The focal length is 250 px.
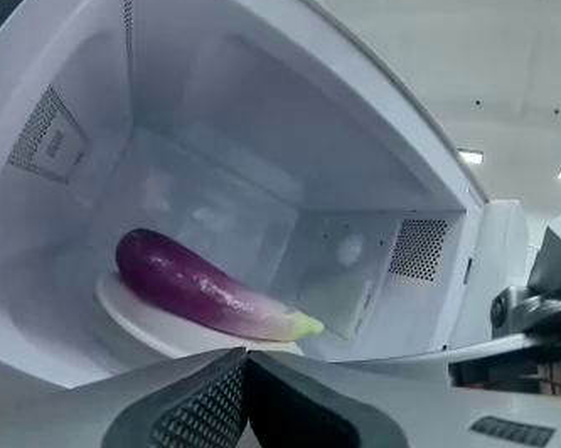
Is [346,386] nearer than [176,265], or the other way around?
[346,386]

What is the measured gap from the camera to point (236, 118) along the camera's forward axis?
0.217 m

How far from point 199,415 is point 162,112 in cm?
26.5

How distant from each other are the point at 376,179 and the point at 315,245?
143mm

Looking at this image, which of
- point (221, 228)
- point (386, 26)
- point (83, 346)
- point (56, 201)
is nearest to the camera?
point (83, 346)

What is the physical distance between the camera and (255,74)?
0.467 ft

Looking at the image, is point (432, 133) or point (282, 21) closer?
point (282, 21)

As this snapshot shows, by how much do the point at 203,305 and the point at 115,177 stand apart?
0.759 ft

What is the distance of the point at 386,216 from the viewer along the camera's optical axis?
0.262 metres

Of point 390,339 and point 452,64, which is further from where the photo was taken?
point 452,64

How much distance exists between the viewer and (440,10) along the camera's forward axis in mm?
1918

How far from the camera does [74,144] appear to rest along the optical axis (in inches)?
7.26

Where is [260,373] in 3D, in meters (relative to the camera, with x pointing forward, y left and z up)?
(0.088, 0.007, -0.057)

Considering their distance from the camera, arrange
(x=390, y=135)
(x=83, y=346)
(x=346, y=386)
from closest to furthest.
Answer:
1. (x=346, y=386)
2. (x=83, y=346)
3. (x=390, y=135)

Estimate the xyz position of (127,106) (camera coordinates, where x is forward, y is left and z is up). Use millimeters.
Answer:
(210, 149, 116)

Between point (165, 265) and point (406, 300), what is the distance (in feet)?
0.643

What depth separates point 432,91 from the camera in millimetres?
2915

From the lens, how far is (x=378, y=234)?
262mm

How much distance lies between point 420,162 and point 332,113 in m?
0.068

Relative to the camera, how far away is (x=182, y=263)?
153mm

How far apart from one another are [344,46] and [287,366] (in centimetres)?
15.6

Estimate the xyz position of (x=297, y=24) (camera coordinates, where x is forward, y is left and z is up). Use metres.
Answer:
(0.106, -0.010, 0.098)

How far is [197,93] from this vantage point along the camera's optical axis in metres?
0.184
